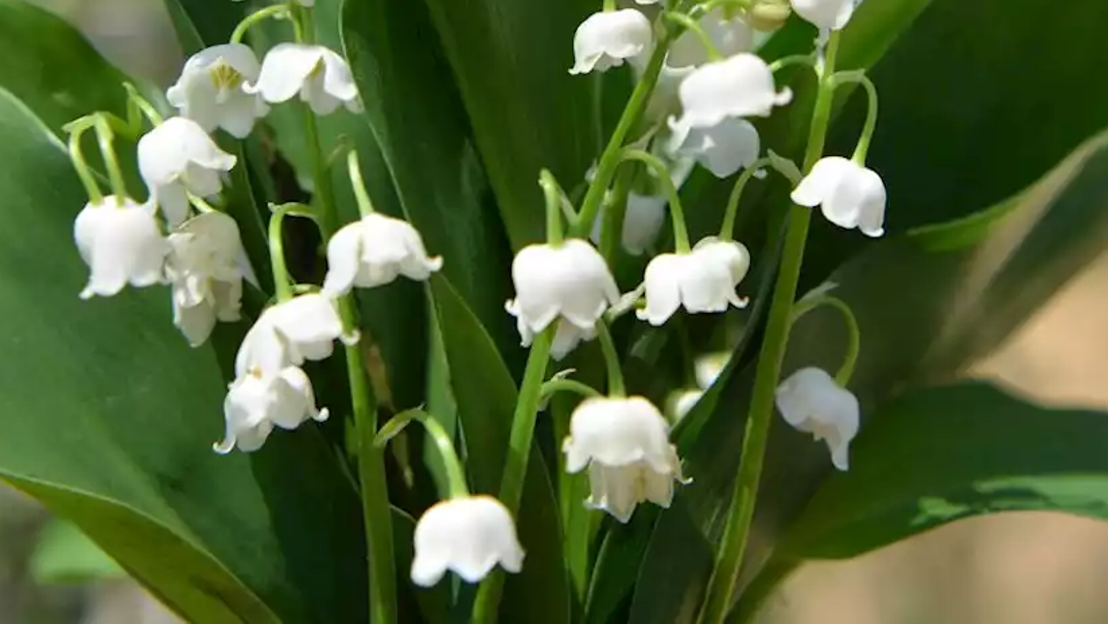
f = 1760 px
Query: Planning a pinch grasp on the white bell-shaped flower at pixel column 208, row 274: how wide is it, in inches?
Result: Best guess: 0.3 inches.
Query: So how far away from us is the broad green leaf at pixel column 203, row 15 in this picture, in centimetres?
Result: It's about 17.9 centimetres away.
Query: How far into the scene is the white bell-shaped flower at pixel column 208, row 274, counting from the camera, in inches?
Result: Roughly 6.2 inches from the viewpoint.
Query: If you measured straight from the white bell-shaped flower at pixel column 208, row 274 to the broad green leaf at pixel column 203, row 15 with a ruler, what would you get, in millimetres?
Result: They're about 33 millimetres apart.
